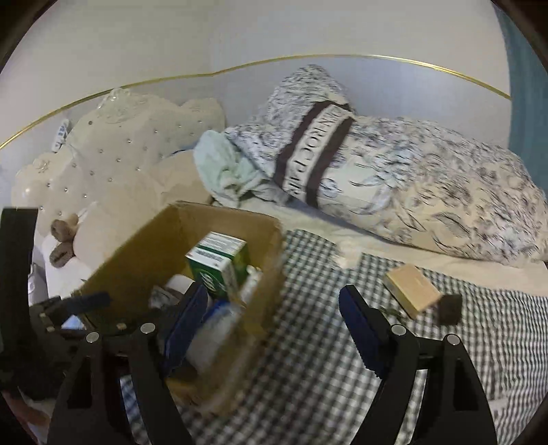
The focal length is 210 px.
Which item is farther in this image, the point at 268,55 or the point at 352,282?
the point at 268,55

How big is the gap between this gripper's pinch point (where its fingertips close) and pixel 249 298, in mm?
79

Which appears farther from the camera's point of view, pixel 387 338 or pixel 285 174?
pixel 285 174

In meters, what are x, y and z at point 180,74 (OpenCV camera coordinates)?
(-0.685, -1.134, 1.124)

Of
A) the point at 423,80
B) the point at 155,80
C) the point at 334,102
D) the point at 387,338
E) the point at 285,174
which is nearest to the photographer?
the point at 387,338

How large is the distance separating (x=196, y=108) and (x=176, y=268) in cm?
135.6

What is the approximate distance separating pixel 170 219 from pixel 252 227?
0.551 feet

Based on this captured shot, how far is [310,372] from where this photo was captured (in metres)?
0.25

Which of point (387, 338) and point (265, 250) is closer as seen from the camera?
point (387, 338)

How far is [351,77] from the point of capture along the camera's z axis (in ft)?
2.92

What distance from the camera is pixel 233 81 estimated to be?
1.28 metres

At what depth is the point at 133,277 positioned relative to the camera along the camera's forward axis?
0.949ft

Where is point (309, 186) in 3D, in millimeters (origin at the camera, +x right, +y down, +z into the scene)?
(83, -101, 485)

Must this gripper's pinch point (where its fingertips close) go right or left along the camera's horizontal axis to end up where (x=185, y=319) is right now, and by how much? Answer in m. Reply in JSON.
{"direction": "left", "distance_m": 0.041}

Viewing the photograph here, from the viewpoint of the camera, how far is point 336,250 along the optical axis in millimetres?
426

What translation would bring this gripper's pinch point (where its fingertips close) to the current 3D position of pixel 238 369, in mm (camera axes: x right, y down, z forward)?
(-40, 117, 64)

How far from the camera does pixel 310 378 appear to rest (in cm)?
23.9

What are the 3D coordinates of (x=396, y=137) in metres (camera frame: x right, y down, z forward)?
(0.352, -0.264, 0.491)

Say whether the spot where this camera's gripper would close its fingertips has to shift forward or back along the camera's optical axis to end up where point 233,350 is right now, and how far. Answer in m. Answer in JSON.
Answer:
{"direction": "forward", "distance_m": 0.038}

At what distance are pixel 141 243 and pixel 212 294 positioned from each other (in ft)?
0.51

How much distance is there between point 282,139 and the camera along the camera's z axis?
527 mm

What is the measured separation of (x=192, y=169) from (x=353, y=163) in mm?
490

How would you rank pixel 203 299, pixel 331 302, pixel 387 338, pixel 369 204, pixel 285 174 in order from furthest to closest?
pixel 285 174
pixel 369 204
pixel 331 302
pixel 203 299
pixel 387 338

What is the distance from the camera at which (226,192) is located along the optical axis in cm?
62.1

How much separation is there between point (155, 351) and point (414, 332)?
0.38 meters

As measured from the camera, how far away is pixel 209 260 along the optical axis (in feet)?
1.06

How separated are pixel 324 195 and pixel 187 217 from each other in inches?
11.89
